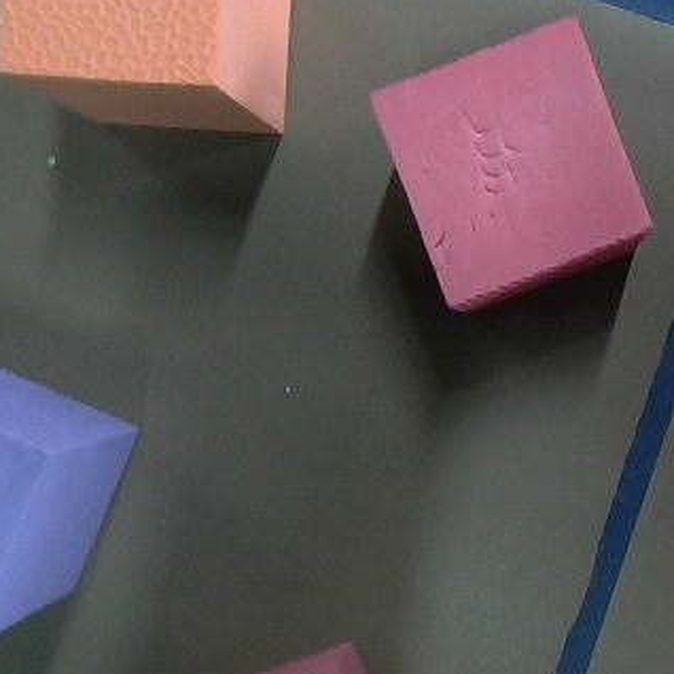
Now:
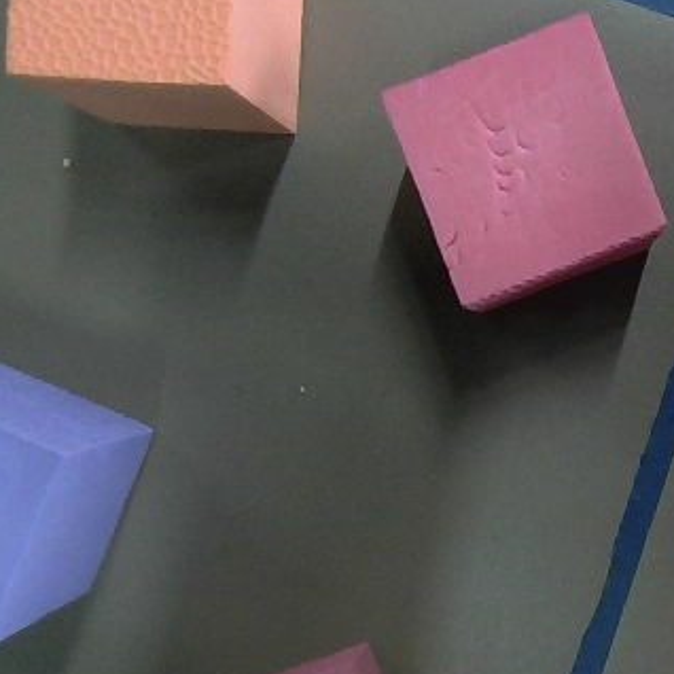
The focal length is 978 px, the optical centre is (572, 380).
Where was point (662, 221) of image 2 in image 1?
[647, 223]
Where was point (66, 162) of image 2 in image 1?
[52, 160]
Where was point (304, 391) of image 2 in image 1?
[290, 390]
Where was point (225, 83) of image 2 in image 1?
[213, 83]
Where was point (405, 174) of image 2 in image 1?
[393, 175]
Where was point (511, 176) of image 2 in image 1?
[498, 178]
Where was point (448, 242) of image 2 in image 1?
[435, 243]
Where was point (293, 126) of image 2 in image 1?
[280, 126]
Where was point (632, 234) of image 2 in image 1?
[618, 236]
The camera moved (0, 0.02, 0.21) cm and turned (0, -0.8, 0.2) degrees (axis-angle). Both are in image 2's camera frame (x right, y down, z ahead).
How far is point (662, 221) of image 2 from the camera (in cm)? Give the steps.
Same point in image 1: (647, 223)
Lens distortion: small
Without the rotation = (647, 223) rotated by (0, 0.8, -0.2) degrees = (660, 223)
Shift in x = 660 - 662 = -2 px, too small to triangulate
Depth by eye ~ 26.1 cm
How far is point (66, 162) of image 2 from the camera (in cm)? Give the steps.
Same point in image 1: (52, 160)
Lens distortion: small
Without the rotation = (52, 160) rotated by (0, 0.8, -0.2) degrees = (69, 163)
Shift in x = 69 - 66 = 3 px, too small to triangulate
Depth by eye ~ 31.8 cm
